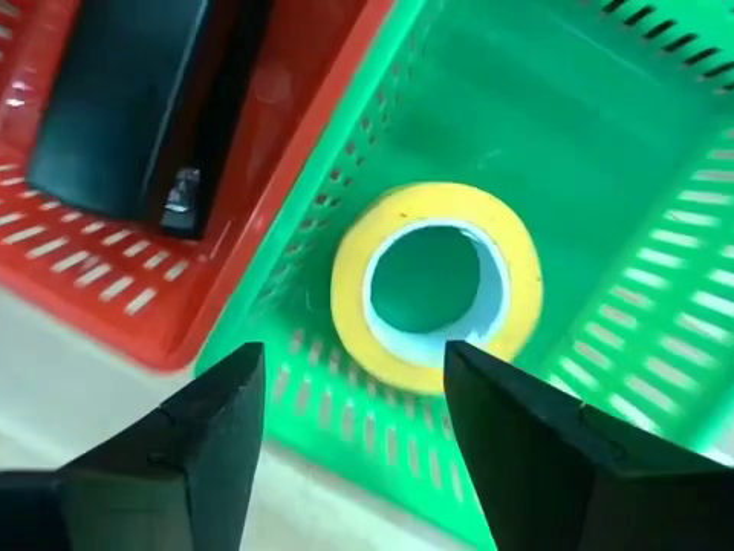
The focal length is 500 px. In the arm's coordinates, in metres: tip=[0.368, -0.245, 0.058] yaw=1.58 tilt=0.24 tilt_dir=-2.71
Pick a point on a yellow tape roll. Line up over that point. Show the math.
Yellow tape roll: pixel (399, 354)
Going straight down, the gripper lands at: (362, 324)
Offset right in the image ≈ 0.011 m
Offset up in the image ≈ -0.009 m
Image right, in the arm's axes = (cos(yaw), sin(yaw)) = (cos(1.58), sin(1.58)) = (-0.009, 1.000)
Image up, in the arm's axes = (-sin(yaw), cos(yaw)) = (-1.000, -0.009)
Move = offset right * image right + offset up * image up = 0.011 * (-0.009, 1.000) + (-0.009) * (-1.000, -0.009) = (0.009, 0.011) m
Target = tip + move = (0.368, -0.245) + (0.009, 0.011) = (0.377, -0.234) m
Length of the move = sqrt(0.009^2 + 0.011^2) = 0.014 m
Already lined up (within 0.02 m)? 0.014 < 0.02, so yes
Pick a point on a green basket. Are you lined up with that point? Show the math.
Green basket: pixel (600, 107)
Going straight down, the gripper lands at: (362, 324)
Offset right in the image ≈ 0.072 m
Offset up in the image ≈ 0.064 m
Image right, in the arm's axes = (cos(yaw), sin(yaw)) = (cos(1.58), sin(1.58)) = (-0.009, 1.000)
Image up, in the arm's axes = (-sin(yaw), cos(yaw)) = (-1.000, -0.009)
Move = offset right * image right + offset up * image up = 0.072 * (-0.009, 1.000) + 0.064 * (-1.000, -0.009) = (-0.065, 0.071) m
Target = tip + move = (0.368, -0.245) + (-0.065, 0.071) = (0.303, -0.174) m
Length of the move = sqrt((-0.065)^2 + 0.071^2) = 0.096 m
Lined up (within 0.02 m)? 0.096 >= 0.02, so no
